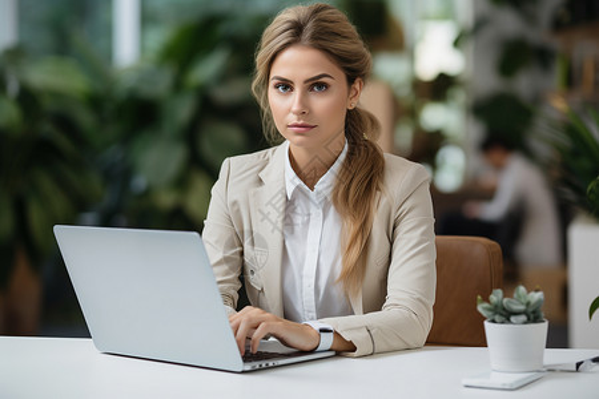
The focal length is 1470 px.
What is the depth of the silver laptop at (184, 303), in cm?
201.9
